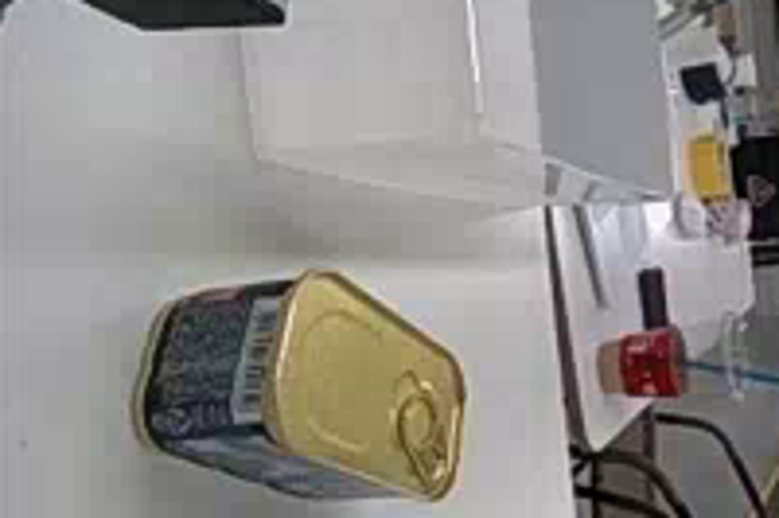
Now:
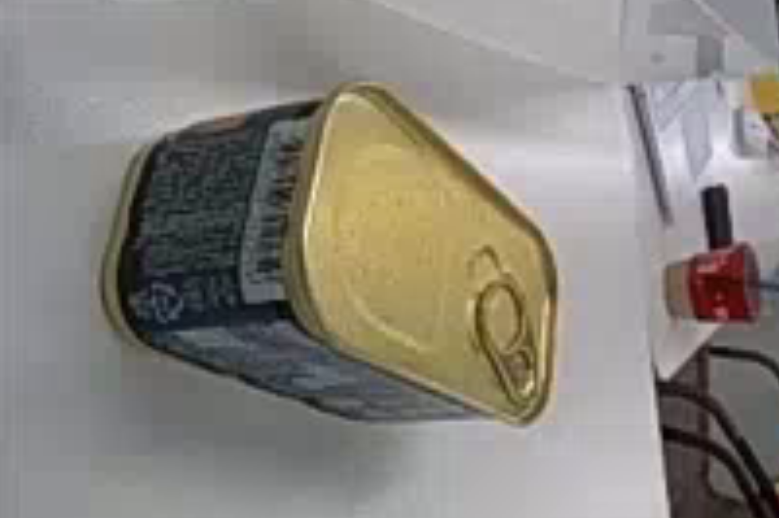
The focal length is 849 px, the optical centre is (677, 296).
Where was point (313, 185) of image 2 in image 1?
[283, 344]
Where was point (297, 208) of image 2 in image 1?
[272, 360]
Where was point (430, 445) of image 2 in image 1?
[365, 516]
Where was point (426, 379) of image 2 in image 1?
[356, 470]
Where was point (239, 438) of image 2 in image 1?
[220, 513]
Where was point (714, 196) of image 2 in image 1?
[650, 278]
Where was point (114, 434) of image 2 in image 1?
[137, 511]
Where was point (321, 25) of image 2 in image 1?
[291, 201]
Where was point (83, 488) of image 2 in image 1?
out of view
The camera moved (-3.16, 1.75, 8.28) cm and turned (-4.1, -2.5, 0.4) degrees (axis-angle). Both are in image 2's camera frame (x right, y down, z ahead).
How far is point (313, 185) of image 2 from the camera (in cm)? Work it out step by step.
Match in image 1: (283, 344)
Lens distortion: small
With the camera's turn undone = (283, 344) rotated by (4.1, 2.5, -0.4) degrees = (328, 285)
Shift in y = 285 - 185 = 100 px
Pixels from centre = 285 - 296 = -11 px
Depth = (focal length * move down - pixels from centre * move ahead) / shift = (849 * 1.75 - (-11) * 8.28) / 100 = (1485.75 - (-91.08)) / 100 = 1576.83 / 100 = 15.8 cm
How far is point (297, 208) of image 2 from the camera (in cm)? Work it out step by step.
Match in image 1: (272, 360)
Lens distortion: small
With the camera's turn undone = (272, 360) rotated by (4.1, 2.5, -0.4) degrees = (318, 301)
Shift in y = 301 - 208 = 93 px
Pixels from centre = 301 - 296 = 5 px
Depth = (focal length * move down - pixels from centre * move ahead) / shift = (849 * 1.75 - 5 * 8.28) / 93 = (1485.75 - 41.4) / 93 = 1444.35 / 93 = 15.5 cm
